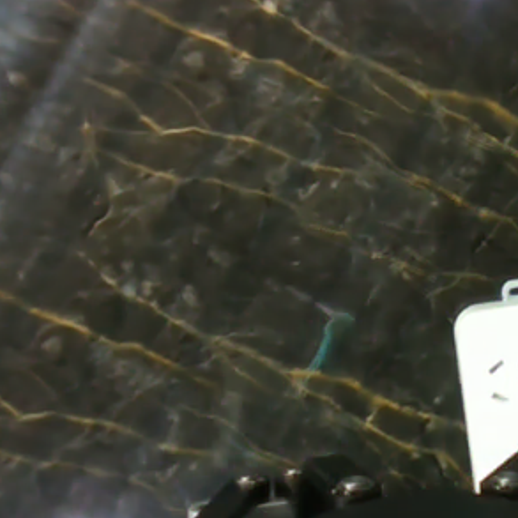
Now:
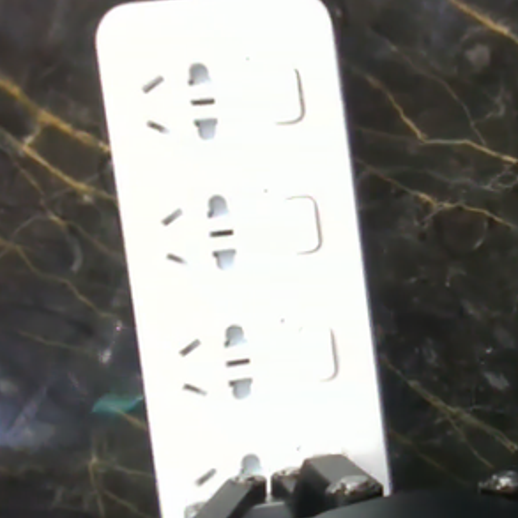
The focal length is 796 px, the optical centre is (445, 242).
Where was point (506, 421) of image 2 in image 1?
out of view
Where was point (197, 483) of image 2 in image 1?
out of view
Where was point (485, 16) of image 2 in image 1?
out of view
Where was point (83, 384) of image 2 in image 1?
out of view
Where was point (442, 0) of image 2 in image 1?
out of view
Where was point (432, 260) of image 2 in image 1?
out of view
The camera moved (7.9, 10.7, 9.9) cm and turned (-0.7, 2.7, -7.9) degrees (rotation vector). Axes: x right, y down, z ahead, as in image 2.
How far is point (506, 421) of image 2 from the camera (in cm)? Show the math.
Same point in image 1: out of view, so can't triangulate
Depth ≈ 29.4 cm
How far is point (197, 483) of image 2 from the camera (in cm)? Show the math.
Same point in image 1: out of view, so can't triangulate
Depth ≈ 22.7 cm
